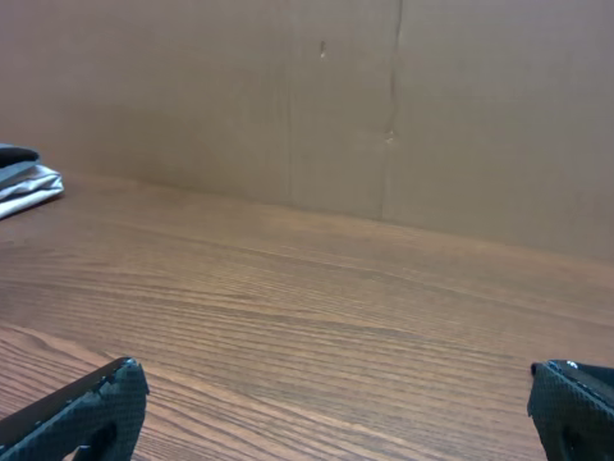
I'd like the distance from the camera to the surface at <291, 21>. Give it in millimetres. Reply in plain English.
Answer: The surface at <291, 21> has a depth from the camera of 556mm.
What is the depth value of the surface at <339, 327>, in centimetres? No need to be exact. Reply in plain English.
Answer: The surface at <339, 327> appears at a camera distance of 41cm.
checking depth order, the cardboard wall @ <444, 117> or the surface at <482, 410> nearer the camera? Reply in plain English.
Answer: Of the cardboard wall @ <444, 117> and the surface at <482, 410>, the one in front from the camera's view is the surface at <482, 410>.
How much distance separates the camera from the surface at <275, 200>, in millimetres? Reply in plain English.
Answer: The camera is separated from the surface at <275, 200> by 692mm.
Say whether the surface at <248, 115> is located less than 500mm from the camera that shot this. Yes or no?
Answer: no
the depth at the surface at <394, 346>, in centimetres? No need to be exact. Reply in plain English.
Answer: Relative to the camera, the surface at <394, 346> sits at a depth of 38cm.
